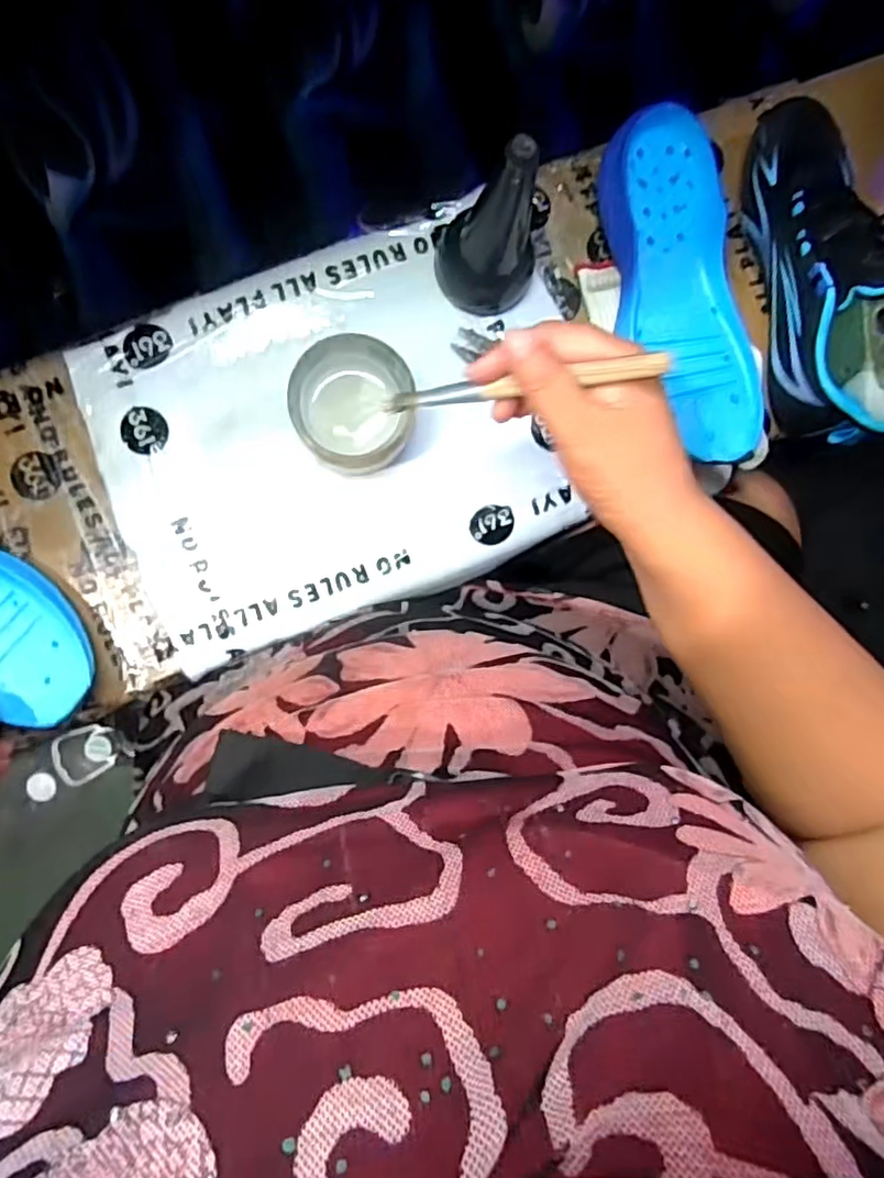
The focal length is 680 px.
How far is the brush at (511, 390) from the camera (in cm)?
34.0
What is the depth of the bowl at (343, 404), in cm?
46.0
